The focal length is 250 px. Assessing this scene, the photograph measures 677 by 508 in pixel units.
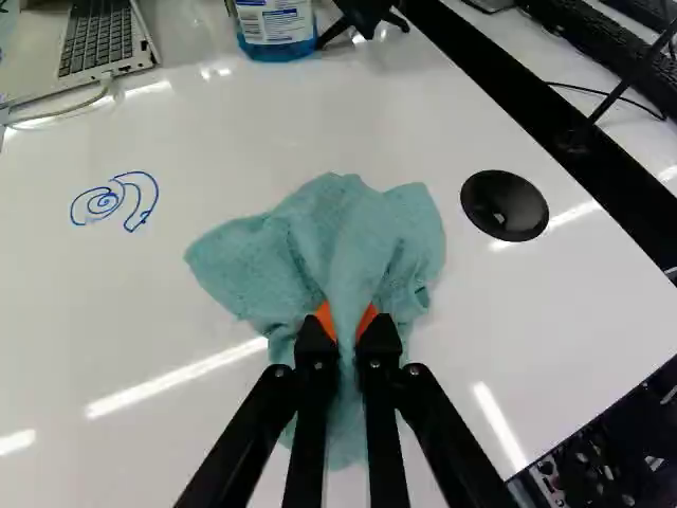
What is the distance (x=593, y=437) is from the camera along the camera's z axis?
666 millimetres

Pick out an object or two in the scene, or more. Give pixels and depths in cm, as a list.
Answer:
- white label [288,21]: 31.2 cm
- white table [423,116]: 31.3 cm
- laptop [95,41]: 34.6 cm

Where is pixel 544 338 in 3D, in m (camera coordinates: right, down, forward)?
(0.160, 0.061, 0.205)

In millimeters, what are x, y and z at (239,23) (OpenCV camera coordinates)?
(-138, -305, 314)

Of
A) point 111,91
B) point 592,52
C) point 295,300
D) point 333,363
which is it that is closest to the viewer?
point 333,363

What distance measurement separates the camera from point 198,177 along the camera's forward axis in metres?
0.265

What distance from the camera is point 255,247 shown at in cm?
19.1

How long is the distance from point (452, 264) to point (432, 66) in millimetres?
311

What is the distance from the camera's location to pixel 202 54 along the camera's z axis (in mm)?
358

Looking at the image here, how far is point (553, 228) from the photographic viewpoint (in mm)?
249

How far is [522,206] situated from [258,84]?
35.5 cm

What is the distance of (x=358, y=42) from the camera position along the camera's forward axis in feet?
1.241

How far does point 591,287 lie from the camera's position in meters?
0.224

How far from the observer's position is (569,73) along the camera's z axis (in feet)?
1.152

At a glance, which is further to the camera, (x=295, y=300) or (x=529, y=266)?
(x=529, y=266)

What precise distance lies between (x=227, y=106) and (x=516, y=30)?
0.468 m

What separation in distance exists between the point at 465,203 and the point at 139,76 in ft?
1.497

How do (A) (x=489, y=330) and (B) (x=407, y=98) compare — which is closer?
(A) (x=489, y=330)
